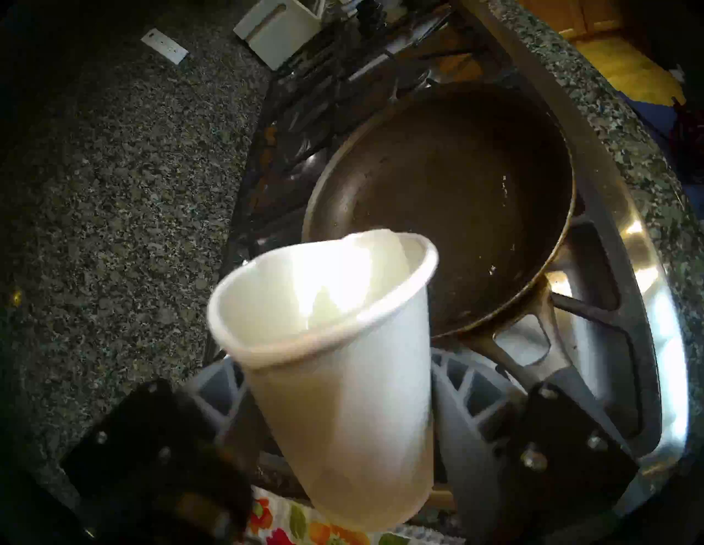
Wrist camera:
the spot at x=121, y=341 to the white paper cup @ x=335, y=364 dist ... 0.433m.
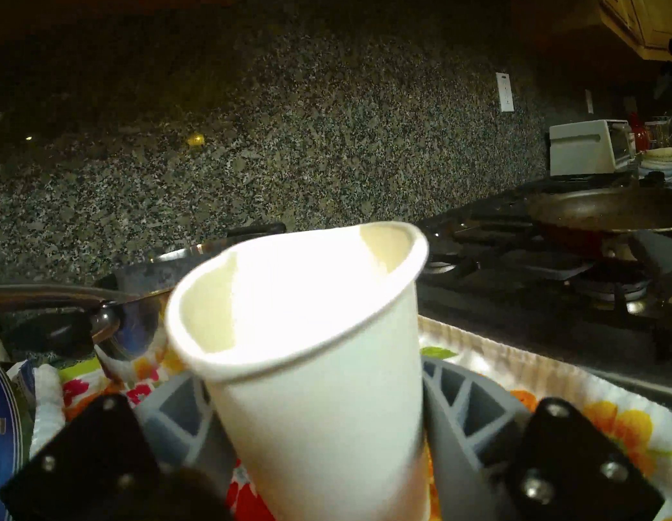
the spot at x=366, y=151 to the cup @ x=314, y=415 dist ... 0.607m.
